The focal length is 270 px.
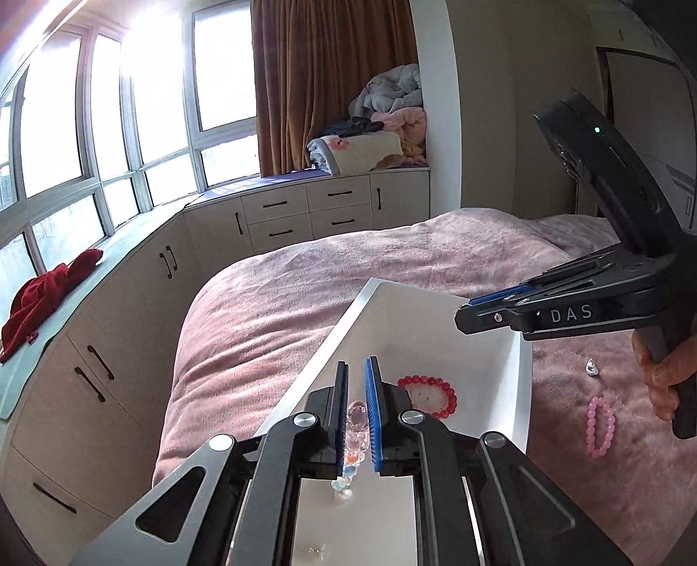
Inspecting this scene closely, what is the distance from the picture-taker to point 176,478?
0.149ft

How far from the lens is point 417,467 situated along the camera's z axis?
63 millimetres

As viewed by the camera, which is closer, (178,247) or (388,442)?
(388,442)

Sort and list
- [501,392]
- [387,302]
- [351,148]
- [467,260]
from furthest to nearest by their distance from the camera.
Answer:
[351,148] → [467,260] → [387,302] → [501,392]

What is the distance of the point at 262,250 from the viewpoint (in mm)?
1477

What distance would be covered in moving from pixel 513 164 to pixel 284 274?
139.9 centimetres

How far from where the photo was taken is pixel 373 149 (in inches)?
50.21

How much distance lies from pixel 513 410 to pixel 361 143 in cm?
142.7

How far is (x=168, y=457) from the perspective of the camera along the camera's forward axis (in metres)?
0.240

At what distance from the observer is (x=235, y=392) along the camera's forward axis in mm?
308

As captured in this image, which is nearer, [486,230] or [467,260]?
[467,260]

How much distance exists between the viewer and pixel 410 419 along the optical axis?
7.5cm

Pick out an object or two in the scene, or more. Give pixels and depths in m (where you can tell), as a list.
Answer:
- bedspread (435,261): 0.501 m
- pink bracelet (600,420)

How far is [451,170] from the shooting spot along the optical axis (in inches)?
47.75

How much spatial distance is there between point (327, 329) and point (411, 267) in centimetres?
21.1

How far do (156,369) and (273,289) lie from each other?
74.2 cm

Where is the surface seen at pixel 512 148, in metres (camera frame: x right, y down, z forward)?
(0.877, -0.825, 1.085)

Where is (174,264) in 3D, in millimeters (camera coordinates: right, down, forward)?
(-856, -172, 1080)
